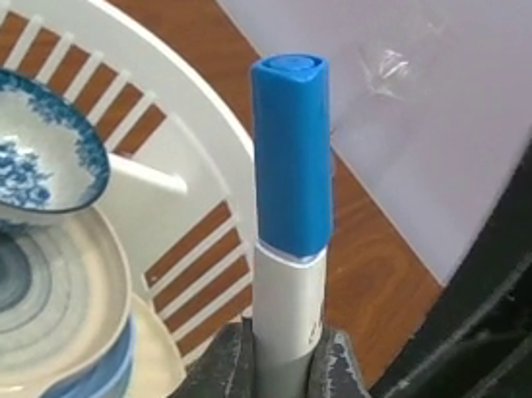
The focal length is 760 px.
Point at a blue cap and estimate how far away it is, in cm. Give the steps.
Location: (288, 150)
Opposite edges: (288, 54), (296, 258)
Size in the image = √((296 - 288)² + (258 - 54)²) = 204 px
Physical size ≈ 3.2 cm
Depth = focal length × physical size / size in the image = 760 × 3.2 / 204 = 11.9 cm
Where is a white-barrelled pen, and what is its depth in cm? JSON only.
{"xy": [288, 303], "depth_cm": 12.6}
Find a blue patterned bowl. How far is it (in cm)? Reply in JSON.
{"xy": [6, 138], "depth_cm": 48.6}
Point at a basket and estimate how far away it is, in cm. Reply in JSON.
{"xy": [144, 61], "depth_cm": 51.5}
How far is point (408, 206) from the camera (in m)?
0.975
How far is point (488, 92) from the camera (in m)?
0.887
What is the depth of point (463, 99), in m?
0.906
